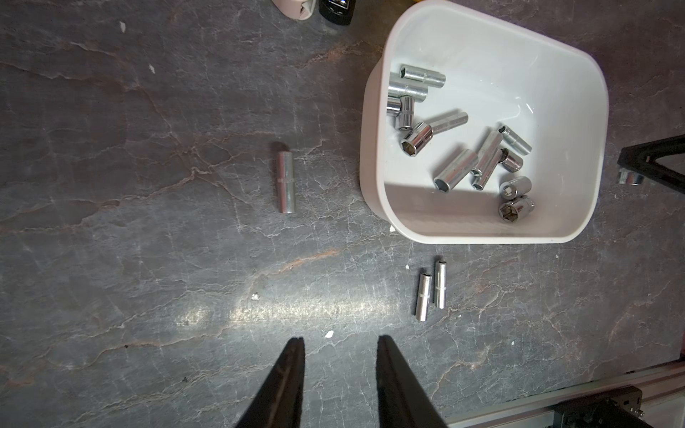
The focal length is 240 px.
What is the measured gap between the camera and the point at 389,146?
23.5cm

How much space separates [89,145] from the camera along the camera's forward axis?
0.554ft

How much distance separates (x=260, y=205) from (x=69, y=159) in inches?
5.10

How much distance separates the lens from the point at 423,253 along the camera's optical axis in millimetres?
261

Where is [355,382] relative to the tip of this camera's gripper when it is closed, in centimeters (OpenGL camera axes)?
(1.5, -11.3, -15.1)

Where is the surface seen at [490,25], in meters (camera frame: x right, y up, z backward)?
(0.115, 0.134, -0.183)

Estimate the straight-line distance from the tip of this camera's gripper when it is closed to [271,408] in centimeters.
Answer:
3.8

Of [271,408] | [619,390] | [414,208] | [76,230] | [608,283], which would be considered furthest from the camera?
[619,390]

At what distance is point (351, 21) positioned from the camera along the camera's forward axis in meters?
0.22

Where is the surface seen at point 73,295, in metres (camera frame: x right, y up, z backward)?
(-0.192, -0.056, -0.172)

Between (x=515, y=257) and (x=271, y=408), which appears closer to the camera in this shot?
(x=271, y=408)

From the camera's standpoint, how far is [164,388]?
0.19 metres

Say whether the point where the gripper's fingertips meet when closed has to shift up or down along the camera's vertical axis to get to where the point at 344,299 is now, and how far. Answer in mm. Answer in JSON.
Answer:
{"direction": "down", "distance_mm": 30}

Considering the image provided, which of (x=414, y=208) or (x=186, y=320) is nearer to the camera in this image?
(x=186, y=320)

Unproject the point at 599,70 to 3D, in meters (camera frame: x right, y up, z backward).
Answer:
(0.243, 0.124, -0.224)

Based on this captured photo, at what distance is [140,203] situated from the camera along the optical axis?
0.18m

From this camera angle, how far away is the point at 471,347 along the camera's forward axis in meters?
0.29

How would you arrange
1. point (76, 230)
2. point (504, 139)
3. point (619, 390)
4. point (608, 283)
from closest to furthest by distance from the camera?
point (76, 230) < point (504, 139) < point (608, 283) < point (619, 390)

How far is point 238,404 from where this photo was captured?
21.3cm

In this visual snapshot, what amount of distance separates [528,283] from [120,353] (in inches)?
17.15

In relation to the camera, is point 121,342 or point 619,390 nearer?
point 121,342

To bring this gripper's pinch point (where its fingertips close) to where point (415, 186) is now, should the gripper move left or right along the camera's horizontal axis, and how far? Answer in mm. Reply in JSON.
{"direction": "right", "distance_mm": 77}

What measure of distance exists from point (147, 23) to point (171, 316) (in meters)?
0.21

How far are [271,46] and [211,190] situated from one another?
122 millimetres

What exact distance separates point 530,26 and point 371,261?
0.32m

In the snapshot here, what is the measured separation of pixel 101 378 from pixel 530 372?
475 millimetres

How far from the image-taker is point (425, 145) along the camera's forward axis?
0.766ft
